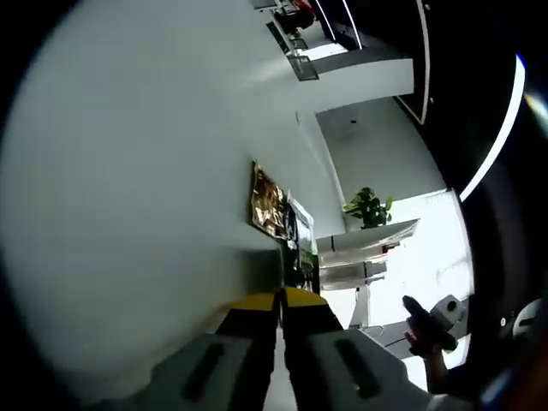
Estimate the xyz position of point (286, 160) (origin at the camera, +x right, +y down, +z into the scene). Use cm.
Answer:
(1.4, -6.6, 26.1)

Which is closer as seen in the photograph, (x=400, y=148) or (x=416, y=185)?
(x=416, y=185)

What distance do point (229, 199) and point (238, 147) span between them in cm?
5.1

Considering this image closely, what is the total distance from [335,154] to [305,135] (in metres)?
2.821

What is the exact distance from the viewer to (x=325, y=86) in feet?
7.507

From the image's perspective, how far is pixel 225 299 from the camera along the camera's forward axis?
0.098 metres

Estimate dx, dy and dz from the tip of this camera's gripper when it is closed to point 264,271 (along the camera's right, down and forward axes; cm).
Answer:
(-0.8, 0.5, 2.1)

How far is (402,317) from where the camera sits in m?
1.654

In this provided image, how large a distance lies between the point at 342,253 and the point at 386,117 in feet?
12.265

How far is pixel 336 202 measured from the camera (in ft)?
2.747

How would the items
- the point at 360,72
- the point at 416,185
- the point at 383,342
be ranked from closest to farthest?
1. the point at 383,342
2. the point at 360,72
3. the point at 416,185

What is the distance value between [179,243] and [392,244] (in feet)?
1.065

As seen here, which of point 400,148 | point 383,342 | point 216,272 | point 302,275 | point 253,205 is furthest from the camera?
point 400,148

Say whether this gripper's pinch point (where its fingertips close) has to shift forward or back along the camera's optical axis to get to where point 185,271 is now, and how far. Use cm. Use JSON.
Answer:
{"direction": "back", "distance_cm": 4.6}

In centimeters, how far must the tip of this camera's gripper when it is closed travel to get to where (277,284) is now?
4.3

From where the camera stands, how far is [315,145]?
59.9 centimetres

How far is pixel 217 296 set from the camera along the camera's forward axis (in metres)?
0.093

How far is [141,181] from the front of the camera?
6.6cm

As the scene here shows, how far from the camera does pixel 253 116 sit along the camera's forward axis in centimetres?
18.8

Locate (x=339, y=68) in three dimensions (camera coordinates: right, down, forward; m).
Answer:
(0.910, -1.993, 1.966)

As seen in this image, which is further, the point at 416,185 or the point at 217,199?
the point at 416,185

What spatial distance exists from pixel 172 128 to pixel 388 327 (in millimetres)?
2770

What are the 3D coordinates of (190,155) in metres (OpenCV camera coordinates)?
(-0.052, -0.030, 0.097)

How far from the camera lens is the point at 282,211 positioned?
19.7 centimetres

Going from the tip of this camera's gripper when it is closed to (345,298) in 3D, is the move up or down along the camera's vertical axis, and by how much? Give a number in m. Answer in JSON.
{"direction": "down", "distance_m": 0.302}

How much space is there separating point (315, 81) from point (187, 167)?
9.483 feet

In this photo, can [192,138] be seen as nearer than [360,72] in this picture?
Yes
